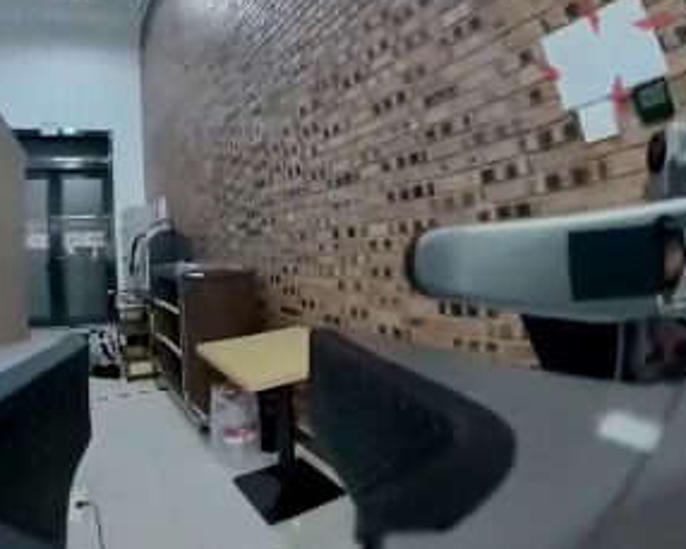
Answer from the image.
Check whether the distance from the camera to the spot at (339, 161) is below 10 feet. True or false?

true

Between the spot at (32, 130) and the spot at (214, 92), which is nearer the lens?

the spot at (214, 92)

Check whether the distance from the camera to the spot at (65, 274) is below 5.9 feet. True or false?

false

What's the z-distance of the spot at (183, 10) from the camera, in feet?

9.7 feet

